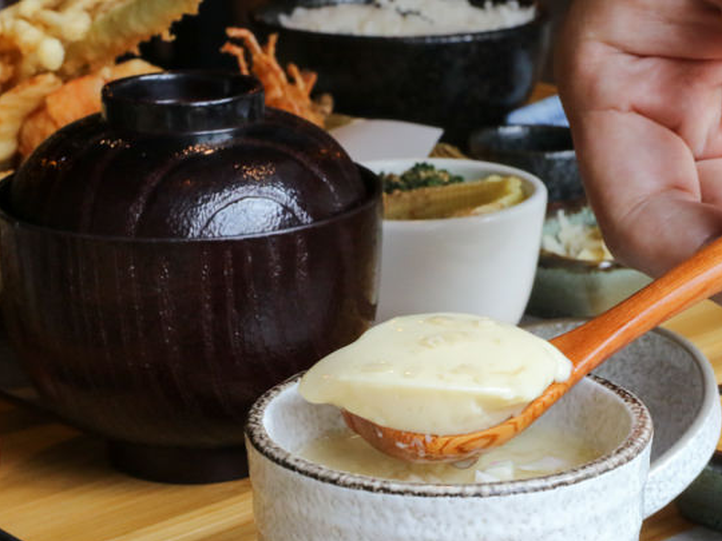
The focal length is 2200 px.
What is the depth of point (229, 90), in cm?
56.1
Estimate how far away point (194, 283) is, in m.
0.538
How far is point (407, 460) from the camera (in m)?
0.479
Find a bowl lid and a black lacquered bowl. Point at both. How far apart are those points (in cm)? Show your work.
Bowl lid: at (185, 164), depth ≈ 53.8 cm
Black lacquered bowl: at (182, 266), depth ≈ 53.6 cm
Offset in the image plane ≈ 2.5 cm
Depth offset = 53.8 - 53.6 = 0.2 cm
Distance = sqrt(offset in the image plane^2 + depth offset^2) = sqrt(2.5^2 + 0.2^2) = 2.5 cm
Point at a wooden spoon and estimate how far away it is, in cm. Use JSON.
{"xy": [645, 317], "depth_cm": 50.8}
